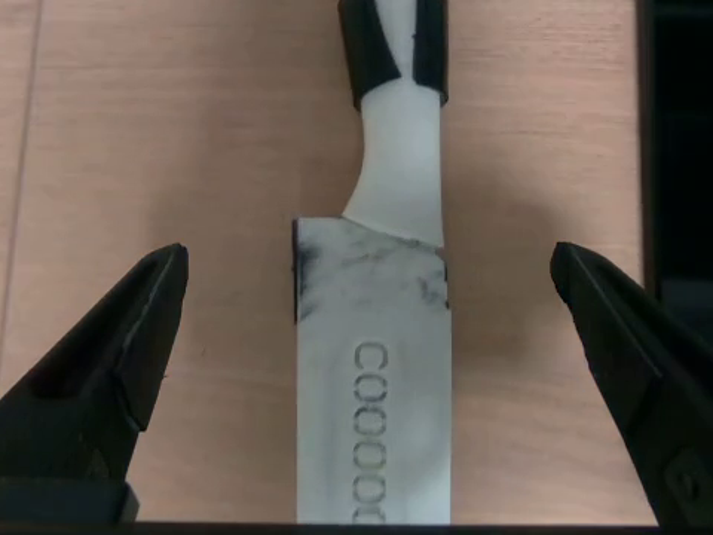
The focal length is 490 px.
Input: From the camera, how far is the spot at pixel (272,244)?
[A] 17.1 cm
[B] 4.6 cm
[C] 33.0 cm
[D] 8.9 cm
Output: [A]
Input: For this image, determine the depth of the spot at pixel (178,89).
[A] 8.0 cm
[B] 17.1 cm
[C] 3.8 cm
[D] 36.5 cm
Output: [B]
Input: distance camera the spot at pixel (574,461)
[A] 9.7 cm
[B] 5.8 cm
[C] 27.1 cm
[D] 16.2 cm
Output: [D]
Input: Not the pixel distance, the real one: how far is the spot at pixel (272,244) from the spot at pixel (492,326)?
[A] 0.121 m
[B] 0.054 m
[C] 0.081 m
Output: [C]
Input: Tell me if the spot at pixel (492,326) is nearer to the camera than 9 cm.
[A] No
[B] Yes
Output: [A]
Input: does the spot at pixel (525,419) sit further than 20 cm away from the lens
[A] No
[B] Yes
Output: [A]
